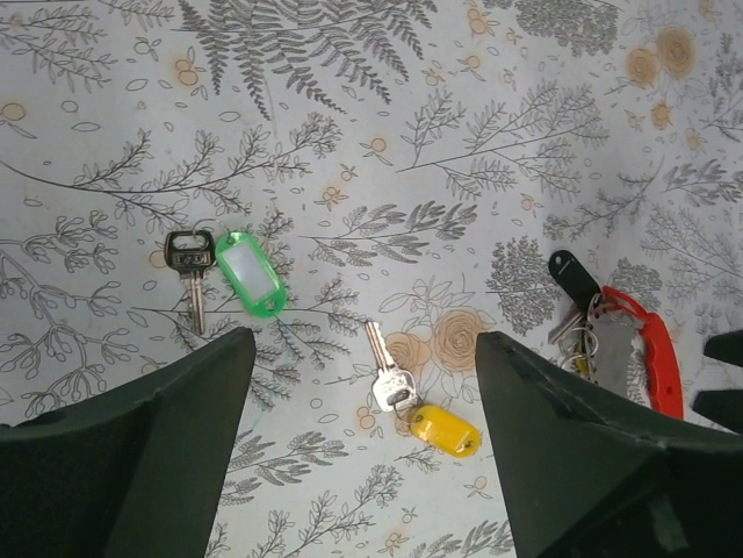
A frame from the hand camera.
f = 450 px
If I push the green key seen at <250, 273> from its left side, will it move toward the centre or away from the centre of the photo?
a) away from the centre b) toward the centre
b

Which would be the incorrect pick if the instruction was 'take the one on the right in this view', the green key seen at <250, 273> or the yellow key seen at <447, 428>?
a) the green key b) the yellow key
a

